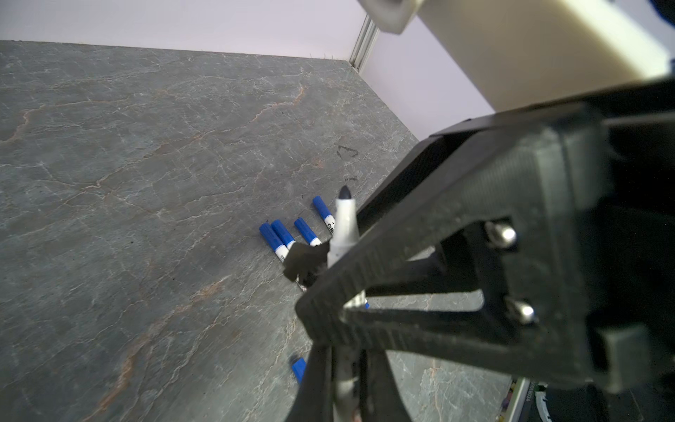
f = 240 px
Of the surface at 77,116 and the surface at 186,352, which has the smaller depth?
surface at 186,352
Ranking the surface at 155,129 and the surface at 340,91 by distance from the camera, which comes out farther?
surface at 340,91
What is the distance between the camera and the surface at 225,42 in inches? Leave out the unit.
18.4
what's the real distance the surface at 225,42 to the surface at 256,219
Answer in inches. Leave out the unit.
14.9
